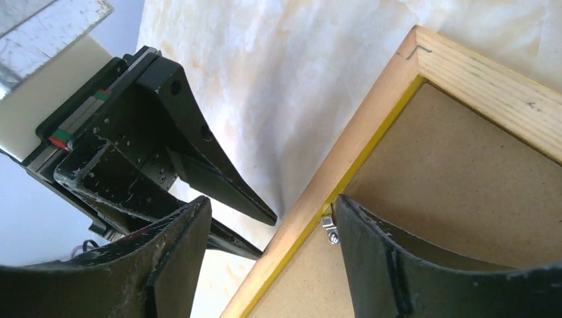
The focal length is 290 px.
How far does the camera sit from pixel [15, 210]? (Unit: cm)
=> About 60.7 centimeters.
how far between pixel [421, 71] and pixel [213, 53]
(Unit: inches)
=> About 8.6 inches, straight-line.
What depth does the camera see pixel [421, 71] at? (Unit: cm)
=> The camera is 11.3 centimeters from pixel [421, 71].
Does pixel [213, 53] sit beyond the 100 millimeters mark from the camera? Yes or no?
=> yes
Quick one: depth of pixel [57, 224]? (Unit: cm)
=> About 67.8 centimeters from the camera.
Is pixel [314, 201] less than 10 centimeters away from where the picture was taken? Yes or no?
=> no
